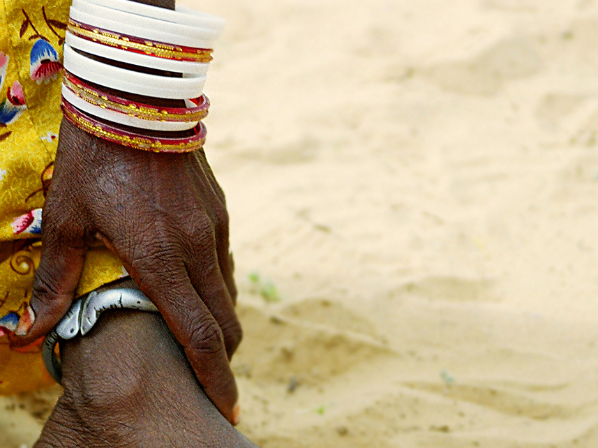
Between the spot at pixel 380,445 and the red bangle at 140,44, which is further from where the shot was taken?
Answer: That's the spot at pixel 380,445.
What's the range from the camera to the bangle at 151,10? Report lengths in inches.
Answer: 24 inches or so.
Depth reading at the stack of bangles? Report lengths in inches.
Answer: Close to 25 inches.
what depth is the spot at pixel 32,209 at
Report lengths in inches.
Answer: Depth: 26 inches.
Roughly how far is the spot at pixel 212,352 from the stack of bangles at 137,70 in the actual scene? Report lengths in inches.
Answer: About 6 inches, straight-line.
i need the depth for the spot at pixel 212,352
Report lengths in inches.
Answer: Its depth is about 26 inches.
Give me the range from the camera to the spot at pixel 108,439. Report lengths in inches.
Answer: Close to 26 inches.
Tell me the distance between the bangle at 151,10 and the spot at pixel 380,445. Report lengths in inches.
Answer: That's roughly 13 inches.
